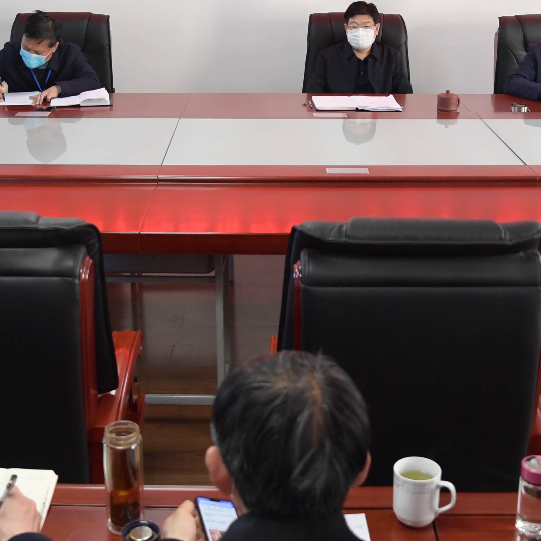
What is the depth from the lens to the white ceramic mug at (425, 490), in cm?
169.1
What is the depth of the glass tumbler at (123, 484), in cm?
153.6
